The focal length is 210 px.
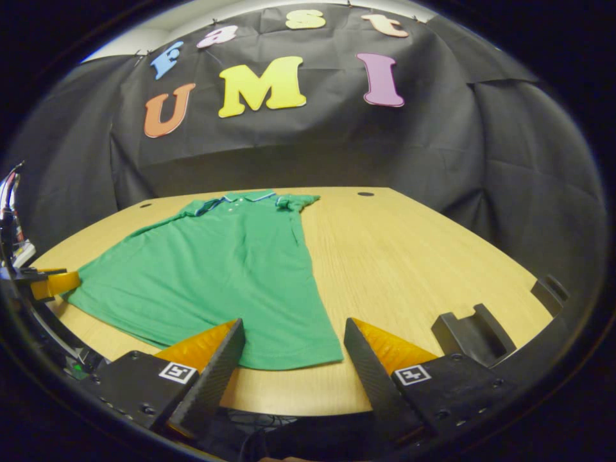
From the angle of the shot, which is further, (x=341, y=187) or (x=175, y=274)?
(x=341, y=187)

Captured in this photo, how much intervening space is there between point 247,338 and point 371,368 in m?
0.10

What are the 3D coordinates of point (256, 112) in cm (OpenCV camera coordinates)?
(-18.2, -49.4, 61.6)

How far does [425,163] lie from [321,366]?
0.78 meters

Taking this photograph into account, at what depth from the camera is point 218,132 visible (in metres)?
0.65

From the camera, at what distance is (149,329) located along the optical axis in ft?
0.42

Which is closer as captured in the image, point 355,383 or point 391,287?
point 355,383

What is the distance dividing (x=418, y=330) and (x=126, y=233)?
60.4 cm

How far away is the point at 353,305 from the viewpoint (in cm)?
17.9

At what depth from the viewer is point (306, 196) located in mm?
556

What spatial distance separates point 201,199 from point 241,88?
20.70 inches

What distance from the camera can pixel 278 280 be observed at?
0.23m

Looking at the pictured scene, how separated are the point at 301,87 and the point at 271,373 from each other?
0.84 metres

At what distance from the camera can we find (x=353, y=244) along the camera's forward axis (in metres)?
0.30

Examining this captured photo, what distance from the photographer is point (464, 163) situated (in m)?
0.58

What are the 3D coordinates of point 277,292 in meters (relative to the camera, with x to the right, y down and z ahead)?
(-0.031, 0.072, 0.201)

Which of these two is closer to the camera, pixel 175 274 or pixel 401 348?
pixel 401 348

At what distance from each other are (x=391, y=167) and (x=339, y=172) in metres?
0.19

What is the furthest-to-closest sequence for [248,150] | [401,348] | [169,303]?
[248,150], [169,303], [401,348]

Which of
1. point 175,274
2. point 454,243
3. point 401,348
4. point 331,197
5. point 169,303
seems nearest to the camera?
point 401,348

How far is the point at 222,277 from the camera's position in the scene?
0.23 meters

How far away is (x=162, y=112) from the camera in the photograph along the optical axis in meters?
0.61

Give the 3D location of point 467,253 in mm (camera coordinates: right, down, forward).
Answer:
(252, 37, 248)
